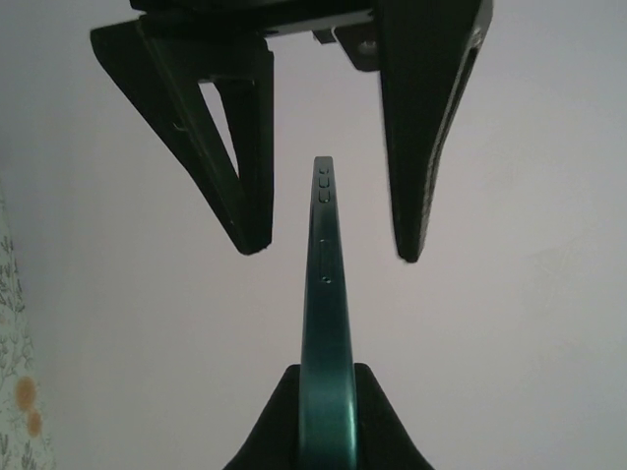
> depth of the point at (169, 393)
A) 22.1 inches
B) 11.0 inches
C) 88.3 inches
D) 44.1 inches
A) 22.1 inches
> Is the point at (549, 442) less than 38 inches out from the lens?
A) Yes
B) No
A) Yes
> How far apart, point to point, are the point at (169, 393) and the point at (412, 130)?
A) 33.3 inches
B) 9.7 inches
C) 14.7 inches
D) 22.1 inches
D) 22.1 inches
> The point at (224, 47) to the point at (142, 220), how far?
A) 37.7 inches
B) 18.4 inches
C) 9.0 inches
B) 18.4 inches
